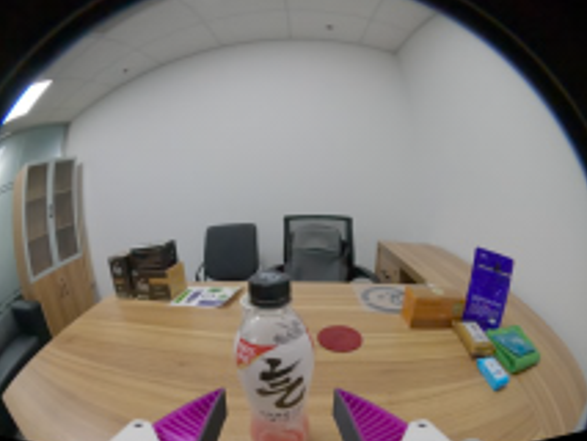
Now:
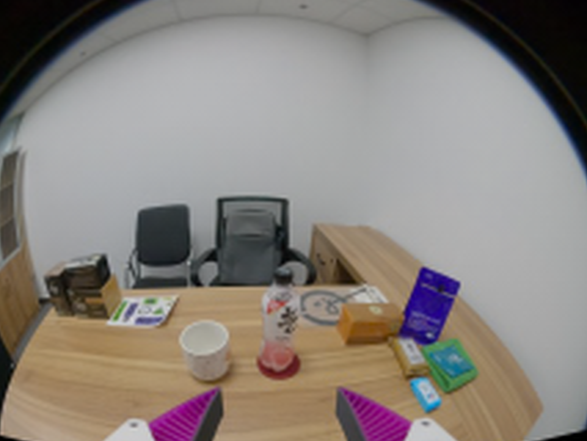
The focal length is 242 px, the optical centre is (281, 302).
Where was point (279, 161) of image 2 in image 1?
[341, 182]
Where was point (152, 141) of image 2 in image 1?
[218, 163]
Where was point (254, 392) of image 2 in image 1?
hidden
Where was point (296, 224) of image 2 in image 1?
[361, 246]
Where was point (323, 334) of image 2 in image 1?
[387, 319]
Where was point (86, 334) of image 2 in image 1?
[145, 311]
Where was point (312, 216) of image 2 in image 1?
[376, 237]
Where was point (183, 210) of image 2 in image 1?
[251, 229]
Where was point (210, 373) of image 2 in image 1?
hidden
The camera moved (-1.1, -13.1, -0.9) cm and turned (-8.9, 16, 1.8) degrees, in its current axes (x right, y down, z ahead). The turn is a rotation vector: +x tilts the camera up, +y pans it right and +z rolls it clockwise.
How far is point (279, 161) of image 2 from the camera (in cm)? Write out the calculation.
Same point in image 1: (341, 182)
Lens distortion: too large to triangulate
Depth ≈ 147.9 cm
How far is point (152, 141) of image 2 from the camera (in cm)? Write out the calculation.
Same point in image 1: (218, 163)
Lens distortion: too large to triangulate
Depth ≈ 120.8 cm
